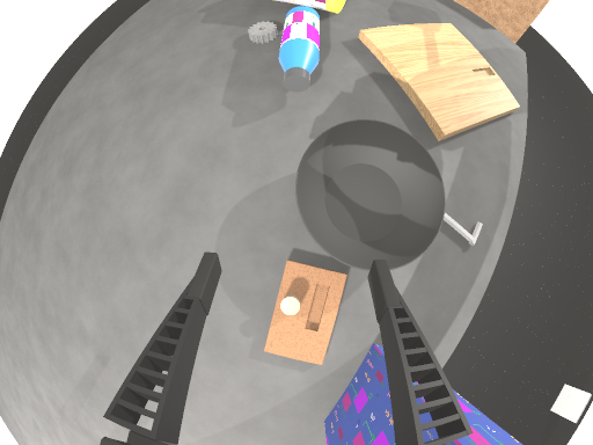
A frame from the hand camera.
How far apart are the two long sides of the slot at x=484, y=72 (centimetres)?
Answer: ~1.7 cm
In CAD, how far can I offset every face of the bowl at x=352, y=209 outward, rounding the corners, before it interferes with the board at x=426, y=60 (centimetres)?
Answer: ~6.5 cm
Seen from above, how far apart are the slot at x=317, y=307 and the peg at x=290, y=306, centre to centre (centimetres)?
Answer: ~2.5 cm
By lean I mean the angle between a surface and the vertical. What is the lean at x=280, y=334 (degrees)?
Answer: ~90 deg
